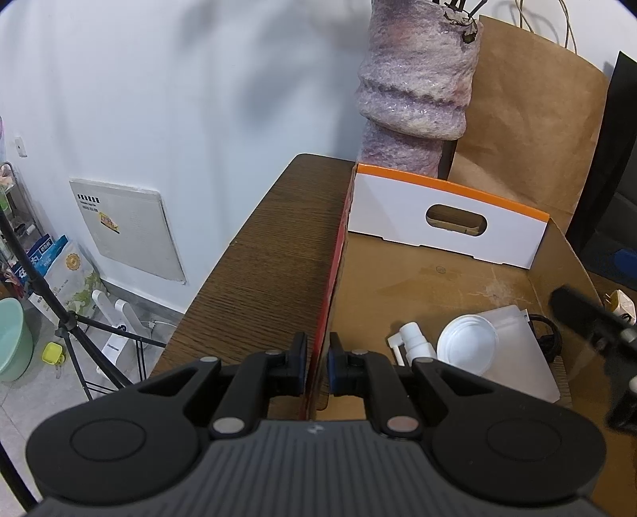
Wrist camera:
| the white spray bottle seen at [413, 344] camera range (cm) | 19.4 |
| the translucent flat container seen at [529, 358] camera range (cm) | 18.5 |
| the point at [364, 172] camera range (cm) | 25.9 |
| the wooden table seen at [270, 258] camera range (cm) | 27.0 |
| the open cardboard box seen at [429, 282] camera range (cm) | 26.2 |
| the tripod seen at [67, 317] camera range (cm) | 47.8 |
